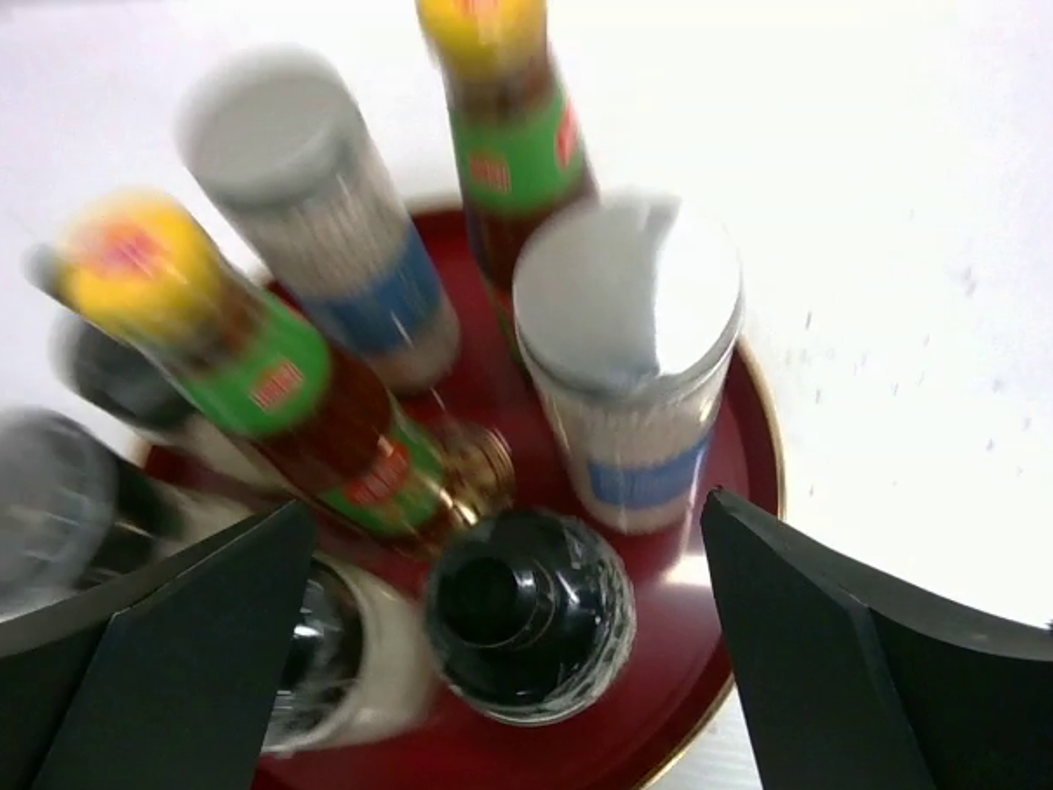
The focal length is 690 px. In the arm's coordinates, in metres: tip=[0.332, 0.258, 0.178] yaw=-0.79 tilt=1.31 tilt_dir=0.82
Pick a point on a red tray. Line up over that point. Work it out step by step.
Red tray: at (465, 775)
Where the gripper would land: (528, 545)
Offset right in the image ≈ -0.050 m
Offset up in the image ≈ -0.058 m
Image right, in the arm's axes = (cos(yaw), sin(yaw)) = (cos(-0.79), sin(-0.79)) = (0.704, -0.710)
Image up, in the arm's axes = (-sin(yaw), cos(yaw)) = (0.710, 0.704)
Move = offset right × image right + offset up × image up = -0.050 × (0.704, -0.710) + (-0.058) × (0.710, 0.704) = (-0.076, -0.005) m
Goal = tip + move = (0.332, 0.258) + (-0.076, -0.005) = (0.256, 0.253) m
Length of the move = √((-0.076)² + (-0.005)²) = 0.076 m
Lined up before the move (within 0.02 m)? 0.076 ≥ 0.02, so no
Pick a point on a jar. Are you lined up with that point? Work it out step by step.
Jar: at (627, 357)
Where the gripper would land: (528, 545)
Offset right in the image ≈ 0.029 m
Offset up in the image ≈ 0.039 m
Image right, in the arm's axes = (cos(yaw), sin(yaw)) = (cos(-0.79), sin(-0.79)) = (0.704, -0.710)
Image up, in the arm's axes = (-sin(yaw), cos(yaw)) = (0.710, 0.704)
Move = offset right × image right + offset up × image up = 0.029 × (0.704, -0.710) + 0.039 × (0.710, 0.704) = (0.048, 0.007) m
Goal = tip + move = (0.332, 0.258) + (0.048, 0.007) = (0.380, 0.265) m
Length of the move = √(0.048² + 0.007²) = 0.049 m
Lined up (within 0.02 m)? 0.049 ≥ 0.02, so no
